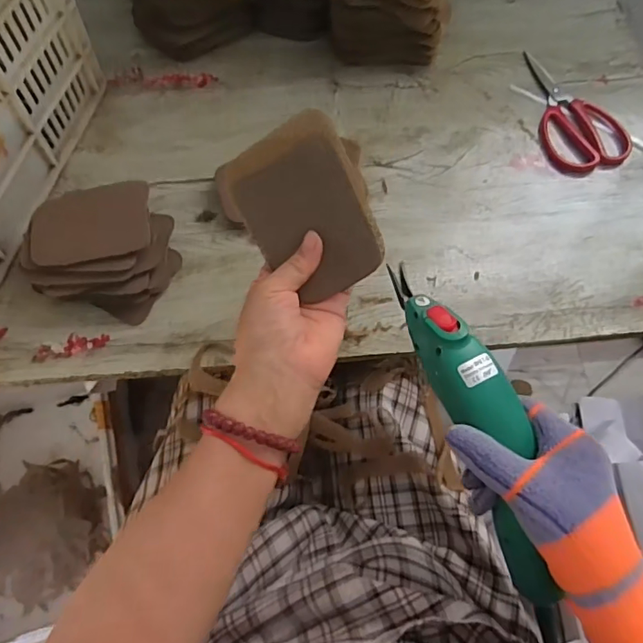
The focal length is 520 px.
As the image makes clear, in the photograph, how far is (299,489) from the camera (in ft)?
1.835

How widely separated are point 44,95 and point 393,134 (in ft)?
1.258

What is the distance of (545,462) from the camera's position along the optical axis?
314 mm

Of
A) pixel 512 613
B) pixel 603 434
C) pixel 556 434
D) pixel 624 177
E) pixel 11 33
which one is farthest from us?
pixel 603 434

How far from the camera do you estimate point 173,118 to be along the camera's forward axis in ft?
2.018

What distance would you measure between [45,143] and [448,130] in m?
0.456

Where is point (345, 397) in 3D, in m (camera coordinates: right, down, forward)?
(0.024, 0.076, 0.520)

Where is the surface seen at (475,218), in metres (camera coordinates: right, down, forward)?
(0.171, -0.114, 0.566)

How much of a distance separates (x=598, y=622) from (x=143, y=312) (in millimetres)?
424

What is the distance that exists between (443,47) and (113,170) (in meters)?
0.455

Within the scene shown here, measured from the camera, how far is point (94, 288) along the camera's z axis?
47.7 centimetres

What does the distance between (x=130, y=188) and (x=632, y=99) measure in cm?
62.2

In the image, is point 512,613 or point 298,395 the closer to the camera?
point 298,395

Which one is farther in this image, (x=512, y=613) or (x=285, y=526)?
(x=285, y=526)

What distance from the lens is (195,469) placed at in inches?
12.81

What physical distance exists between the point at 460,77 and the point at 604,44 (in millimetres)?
219

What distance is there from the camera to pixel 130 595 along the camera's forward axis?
11.85 inches

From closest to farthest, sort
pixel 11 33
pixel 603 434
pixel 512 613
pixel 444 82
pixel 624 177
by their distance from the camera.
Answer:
pixel 512 613
pixel 11 33
pixel 624 177
pixel 444 82
pixel 603 434

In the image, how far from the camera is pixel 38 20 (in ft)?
1.610

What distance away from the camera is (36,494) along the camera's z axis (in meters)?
0.880

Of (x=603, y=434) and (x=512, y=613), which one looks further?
(x=603, y=434)

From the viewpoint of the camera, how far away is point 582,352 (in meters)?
1.100

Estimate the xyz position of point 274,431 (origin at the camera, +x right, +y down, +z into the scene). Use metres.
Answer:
(-0.030, 0.070, 0.336)
